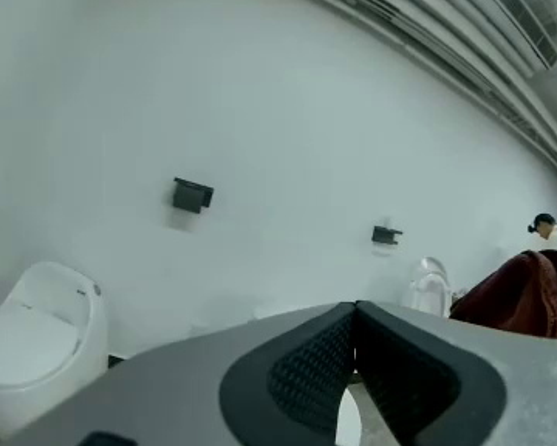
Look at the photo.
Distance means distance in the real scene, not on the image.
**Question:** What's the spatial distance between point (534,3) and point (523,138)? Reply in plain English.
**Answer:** Roughly 1.85 m.

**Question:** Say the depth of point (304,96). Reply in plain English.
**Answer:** Depth: 1.26 m.

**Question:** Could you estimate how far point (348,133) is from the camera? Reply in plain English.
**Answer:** Somewhere near 1.32 m.

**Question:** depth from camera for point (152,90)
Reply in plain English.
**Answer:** Its depth is about 1.14 m.

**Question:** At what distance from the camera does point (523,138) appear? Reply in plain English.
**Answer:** It's about 1.68 m away.

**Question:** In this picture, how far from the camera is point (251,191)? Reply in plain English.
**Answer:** I'd estimate 1.27 m.

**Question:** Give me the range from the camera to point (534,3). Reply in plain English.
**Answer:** The depth is 0.50 m.

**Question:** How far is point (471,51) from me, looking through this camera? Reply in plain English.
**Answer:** Depth: 1.03 m.

